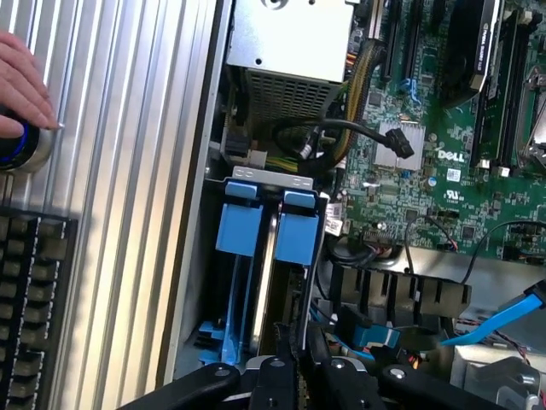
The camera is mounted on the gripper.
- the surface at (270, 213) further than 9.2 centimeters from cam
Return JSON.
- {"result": true}
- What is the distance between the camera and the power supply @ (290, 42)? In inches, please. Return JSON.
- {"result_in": 7.0}
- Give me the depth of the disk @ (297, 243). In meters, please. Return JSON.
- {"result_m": 0.186}
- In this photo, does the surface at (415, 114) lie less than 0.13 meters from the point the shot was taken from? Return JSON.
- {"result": false}
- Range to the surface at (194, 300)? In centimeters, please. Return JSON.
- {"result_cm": 22.4}
